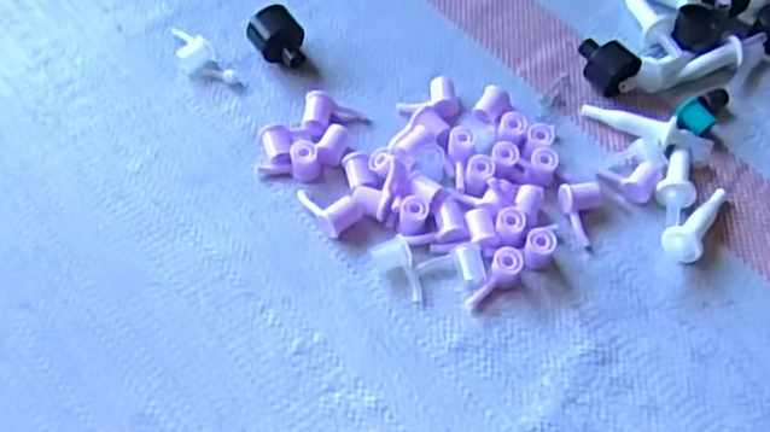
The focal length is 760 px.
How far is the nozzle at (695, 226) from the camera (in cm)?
42.7
